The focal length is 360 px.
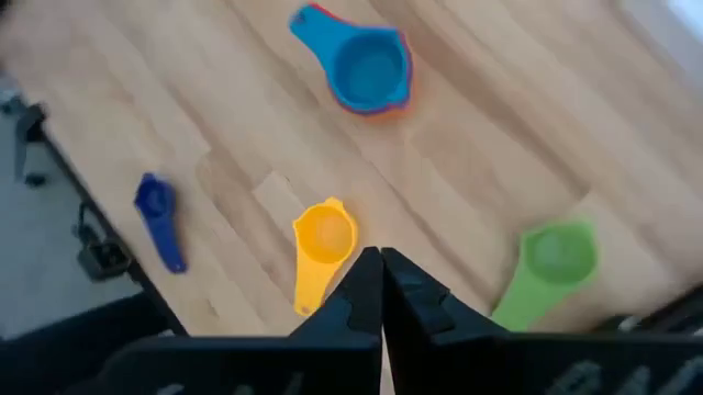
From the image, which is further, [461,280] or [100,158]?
[100,158]

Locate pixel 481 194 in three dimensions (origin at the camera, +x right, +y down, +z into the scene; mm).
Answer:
(135, -5, 357)

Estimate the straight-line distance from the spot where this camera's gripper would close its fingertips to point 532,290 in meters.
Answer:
0.277

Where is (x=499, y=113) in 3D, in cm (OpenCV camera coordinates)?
(14.9, -8.5, 34.9)

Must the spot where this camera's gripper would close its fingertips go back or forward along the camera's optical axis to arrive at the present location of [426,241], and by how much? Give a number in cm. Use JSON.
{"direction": "forward", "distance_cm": 26.5}

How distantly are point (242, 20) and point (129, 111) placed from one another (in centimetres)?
20.5

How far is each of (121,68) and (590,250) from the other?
59.4 cm

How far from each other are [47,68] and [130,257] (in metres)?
0.316

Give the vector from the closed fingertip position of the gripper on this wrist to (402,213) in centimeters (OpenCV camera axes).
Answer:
(4.8, -0.4, 27.1)

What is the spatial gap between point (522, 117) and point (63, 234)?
202.5 centimetres

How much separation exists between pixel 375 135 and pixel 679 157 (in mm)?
275

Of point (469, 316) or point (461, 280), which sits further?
point (461, 280)

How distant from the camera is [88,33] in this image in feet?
1.634

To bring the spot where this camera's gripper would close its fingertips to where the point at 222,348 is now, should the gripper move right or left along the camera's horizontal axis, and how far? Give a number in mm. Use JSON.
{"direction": "left", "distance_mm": 23}

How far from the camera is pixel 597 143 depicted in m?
0.326

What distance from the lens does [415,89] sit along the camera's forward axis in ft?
1.217

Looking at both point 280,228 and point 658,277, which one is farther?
point 280,228

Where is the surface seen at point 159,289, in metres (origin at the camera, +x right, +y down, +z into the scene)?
(-0.255, 0.122, 0.479)

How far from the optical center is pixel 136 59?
47.5cm

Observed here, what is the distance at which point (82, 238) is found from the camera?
0.465 m

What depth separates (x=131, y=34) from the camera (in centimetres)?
47.6

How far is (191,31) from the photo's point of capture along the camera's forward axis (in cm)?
44.8

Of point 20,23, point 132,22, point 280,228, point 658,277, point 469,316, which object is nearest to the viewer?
point 469,316

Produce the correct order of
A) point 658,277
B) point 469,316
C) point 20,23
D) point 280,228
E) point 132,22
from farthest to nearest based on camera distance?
1. point 20,23
2. point 132,22
3. point 280,228
4. point 658,277
5. point 469,316

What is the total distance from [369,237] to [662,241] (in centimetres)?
27.0

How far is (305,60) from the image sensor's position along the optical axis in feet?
1.329

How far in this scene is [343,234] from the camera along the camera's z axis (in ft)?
1.259
